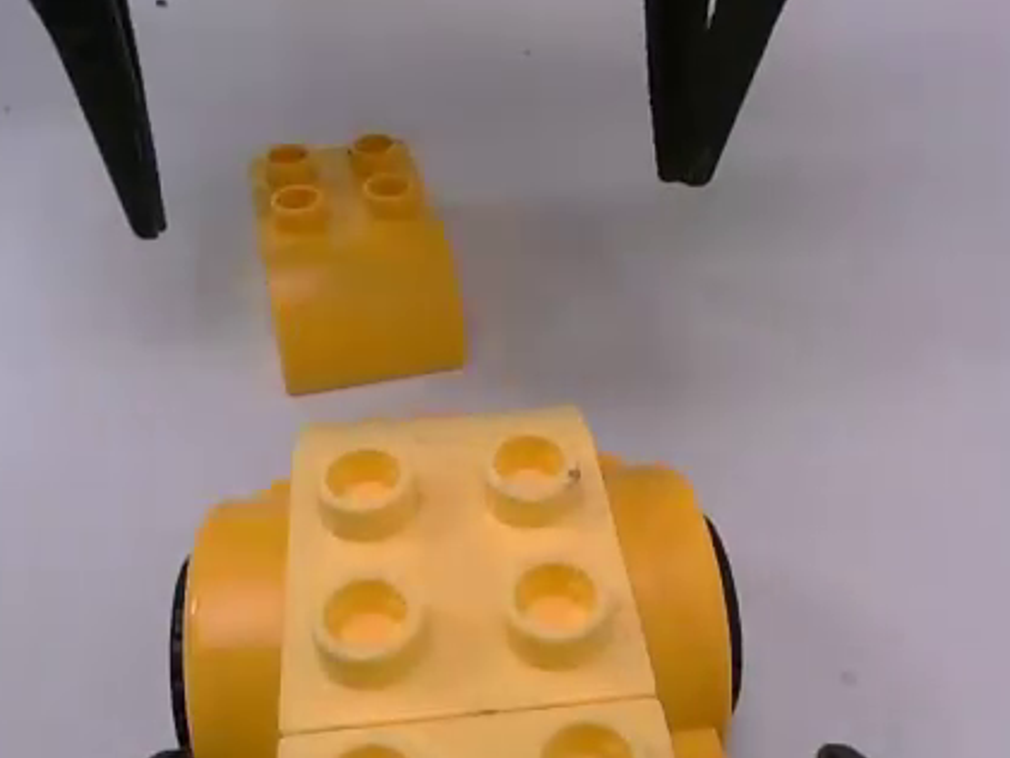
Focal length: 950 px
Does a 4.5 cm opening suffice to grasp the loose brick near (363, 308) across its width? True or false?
true
